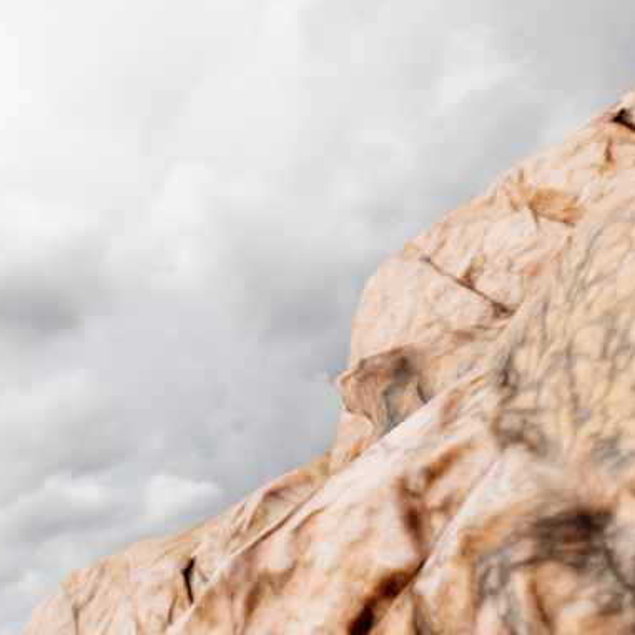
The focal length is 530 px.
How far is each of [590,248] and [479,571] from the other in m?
7.81

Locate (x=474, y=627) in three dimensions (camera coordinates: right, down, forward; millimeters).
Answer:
(2717, 5291, 10179)

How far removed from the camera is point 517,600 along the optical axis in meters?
9.61

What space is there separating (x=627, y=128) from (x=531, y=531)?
26.1 metres

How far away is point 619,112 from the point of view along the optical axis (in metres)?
29.1

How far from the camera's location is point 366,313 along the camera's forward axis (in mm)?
40926

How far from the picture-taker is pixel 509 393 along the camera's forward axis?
1375 cm

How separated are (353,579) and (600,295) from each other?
27.4ft

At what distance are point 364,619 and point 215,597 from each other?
403 cm

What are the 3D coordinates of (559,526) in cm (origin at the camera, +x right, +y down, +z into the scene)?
(424, 357, 1010)

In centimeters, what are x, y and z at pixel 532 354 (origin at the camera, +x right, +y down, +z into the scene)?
(530, 82, 1358)

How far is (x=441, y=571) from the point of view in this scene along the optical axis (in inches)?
427

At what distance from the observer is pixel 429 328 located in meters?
36.3

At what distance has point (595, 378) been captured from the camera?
11.2 metres

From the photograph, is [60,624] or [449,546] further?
[60,624]

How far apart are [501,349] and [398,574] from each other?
6.51m

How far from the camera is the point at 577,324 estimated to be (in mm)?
12190

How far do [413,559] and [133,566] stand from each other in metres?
33.5

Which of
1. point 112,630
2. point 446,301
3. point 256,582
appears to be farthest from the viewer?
point 112,630

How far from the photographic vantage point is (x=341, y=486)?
14.4 meters

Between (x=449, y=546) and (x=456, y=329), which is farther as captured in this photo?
(x=456, y=329)

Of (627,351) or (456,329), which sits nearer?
(627,351)

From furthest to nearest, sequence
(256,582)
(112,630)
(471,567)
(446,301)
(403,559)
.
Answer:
(112,630), (446,301), (256,582), (403,559), (471,567)
